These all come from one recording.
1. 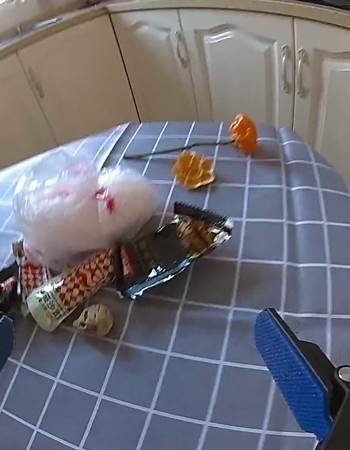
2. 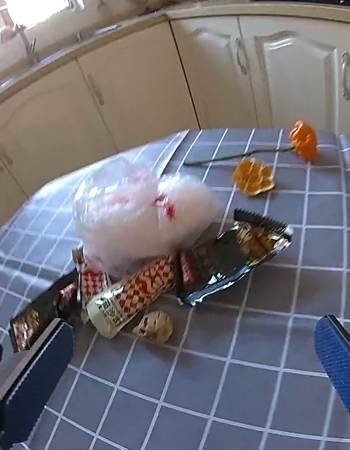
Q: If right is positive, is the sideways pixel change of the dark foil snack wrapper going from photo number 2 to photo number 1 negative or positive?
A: negative
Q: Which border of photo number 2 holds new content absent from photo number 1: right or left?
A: left
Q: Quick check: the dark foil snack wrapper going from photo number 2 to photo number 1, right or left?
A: left
